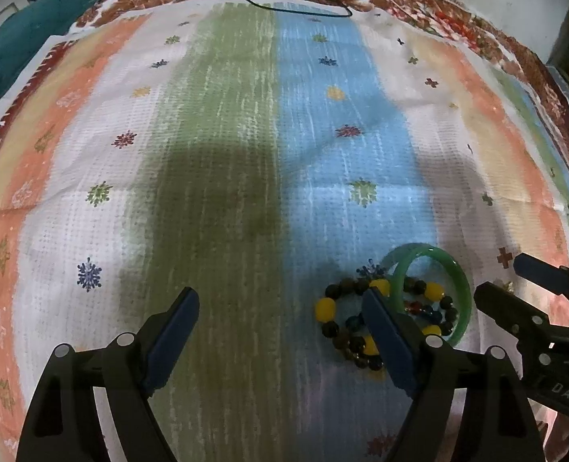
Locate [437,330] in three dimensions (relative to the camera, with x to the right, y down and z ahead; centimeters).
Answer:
(9.6, 6.3, 12.5)

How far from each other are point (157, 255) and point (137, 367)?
0.283 feet

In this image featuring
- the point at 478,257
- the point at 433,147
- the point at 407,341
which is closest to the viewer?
the point at 407,341

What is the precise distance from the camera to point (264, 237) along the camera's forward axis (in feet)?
0.487

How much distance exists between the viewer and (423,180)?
0.567 ft

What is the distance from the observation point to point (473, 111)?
0.237m

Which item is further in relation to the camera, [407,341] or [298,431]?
[298,431]

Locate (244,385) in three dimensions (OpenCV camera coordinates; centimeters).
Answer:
(-2.1, 8.4, 11.5)

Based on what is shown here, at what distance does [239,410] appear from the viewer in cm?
10.8

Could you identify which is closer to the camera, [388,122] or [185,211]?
[185,211]

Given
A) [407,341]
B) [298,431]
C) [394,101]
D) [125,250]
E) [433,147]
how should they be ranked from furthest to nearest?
[394,101]
[433,147]
[125,250]
[298,431]
[407,341]

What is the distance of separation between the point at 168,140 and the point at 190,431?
198mm

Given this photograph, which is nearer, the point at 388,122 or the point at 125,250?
the point at 125,250

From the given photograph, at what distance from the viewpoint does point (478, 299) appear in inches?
4.31

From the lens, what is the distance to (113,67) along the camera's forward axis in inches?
7.97

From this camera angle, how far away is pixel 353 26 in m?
0.276

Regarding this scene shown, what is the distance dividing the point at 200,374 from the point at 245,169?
0.132 m

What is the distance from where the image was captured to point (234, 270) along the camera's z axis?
13.9cm

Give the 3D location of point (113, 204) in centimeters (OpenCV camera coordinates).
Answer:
(-11.9, -1.8, 14.2)

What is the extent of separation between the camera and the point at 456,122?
0.202 metres

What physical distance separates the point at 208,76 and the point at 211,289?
0.641 ft

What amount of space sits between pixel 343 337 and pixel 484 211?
6.82 inches

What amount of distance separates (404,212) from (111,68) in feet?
1.169
